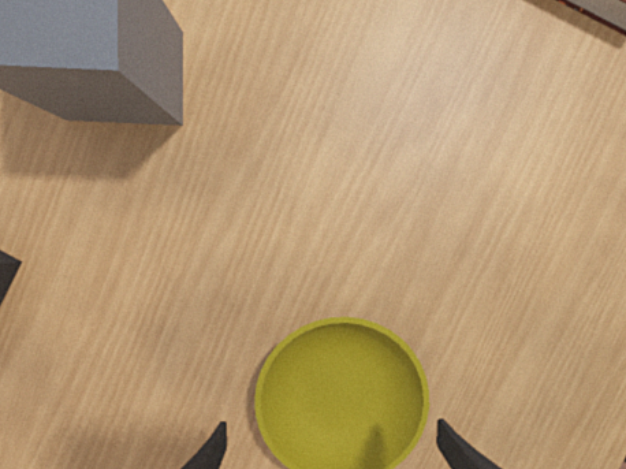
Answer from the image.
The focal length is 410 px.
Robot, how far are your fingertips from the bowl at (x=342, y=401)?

The Euclidean distance from the gripper fingertips to the bowl at (x=342, y=401) is 5.8 centimeters.

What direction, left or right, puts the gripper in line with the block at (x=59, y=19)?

The lateral correction needed for the block at (x=59, y=19) is to the left.

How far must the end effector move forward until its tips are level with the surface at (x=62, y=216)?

The along-axis distance from the fingertips to the surface at (x=62, y=216) works out to 6.2 centimeters.

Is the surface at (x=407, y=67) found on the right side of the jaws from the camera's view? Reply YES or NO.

YES

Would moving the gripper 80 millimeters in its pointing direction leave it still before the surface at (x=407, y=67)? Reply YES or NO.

NO

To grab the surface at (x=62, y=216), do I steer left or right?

With respect to the fingers, the surface at (x=62, y=216) is located on the left.

